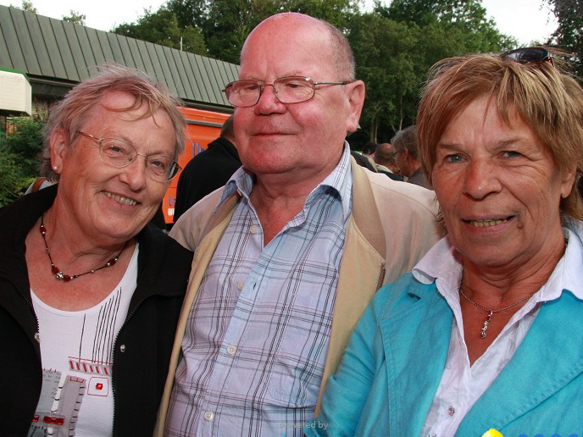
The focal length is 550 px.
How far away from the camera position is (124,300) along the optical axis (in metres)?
2.26

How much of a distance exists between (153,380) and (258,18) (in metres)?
49.3

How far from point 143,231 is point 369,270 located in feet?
3.38

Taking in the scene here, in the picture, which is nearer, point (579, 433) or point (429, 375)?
point (579, 433)

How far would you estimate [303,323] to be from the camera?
6.84 feet

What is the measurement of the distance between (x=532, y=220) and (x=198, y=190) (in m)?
3.79

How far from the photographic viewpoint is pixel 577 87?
1.68 meters

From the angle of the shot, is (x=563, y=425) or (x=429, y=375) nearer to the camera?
(x=563, y=425)

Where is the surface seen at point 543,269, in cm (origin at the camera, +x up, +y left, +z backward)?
(-16, -80, -174)

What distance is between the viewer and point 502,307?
1764 millimetres

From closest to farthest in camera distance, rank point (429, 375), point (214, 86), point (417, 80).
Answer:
point (429, 375) → point (214, 86) → point (417, 80)

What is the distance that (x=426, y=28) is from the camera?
46.2 m

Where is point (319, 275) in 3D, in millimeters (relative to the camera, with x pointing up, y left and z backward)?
(-226, -109, -2173)

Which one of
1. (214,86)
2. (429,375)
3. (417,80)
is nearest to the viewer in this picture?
(429,375)

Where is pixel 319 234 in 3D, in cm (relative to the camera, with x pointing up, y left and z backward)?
(-7, -12, -230)

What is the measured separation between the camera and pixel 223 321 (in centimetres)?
220

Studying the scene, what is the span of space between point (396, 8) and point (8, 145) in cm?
4895

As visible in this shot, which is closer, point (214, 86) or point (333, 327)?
point (333, 327)

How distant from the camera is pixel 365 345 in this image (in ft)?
6.15

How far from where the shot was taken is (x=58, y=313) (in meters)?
2.13

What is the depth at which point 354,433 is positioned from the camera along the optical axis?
1779 millimetres

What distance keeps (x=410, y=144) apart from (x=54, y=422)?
493cm

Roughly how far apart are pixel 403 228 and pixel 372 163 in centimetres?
327
